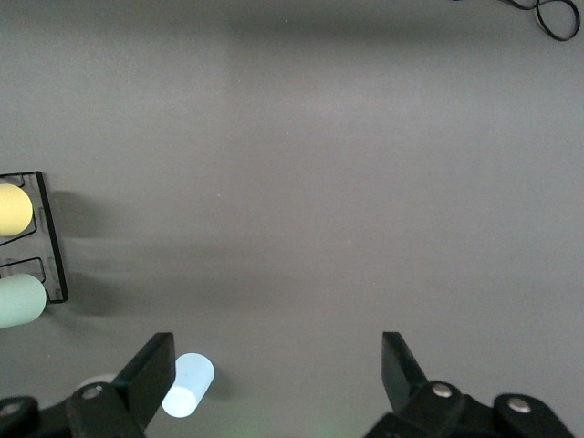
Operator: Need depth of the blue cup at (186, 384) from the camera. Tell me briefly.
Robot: Depth: 562mm.
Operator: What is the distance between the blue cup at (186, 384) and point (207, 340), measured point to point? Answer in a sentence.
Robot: I get 85mm.
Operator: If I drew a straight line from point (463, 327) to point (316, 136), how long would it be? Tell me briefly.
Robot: Somewhere around 423mm.
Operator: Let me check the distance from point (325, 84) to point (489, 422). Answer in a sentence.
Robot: It comes to 512mm.
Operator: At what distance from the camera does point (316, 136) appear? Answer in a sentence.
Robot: I'd say 552mm.
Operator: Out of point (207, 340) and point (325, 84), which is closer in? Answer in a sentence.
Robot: Point (325, 84) sits closer.
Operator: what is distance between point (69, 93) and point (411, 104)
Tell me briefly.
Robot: 529mm
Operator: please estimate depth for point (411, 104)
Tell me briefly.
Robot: About 542mm.
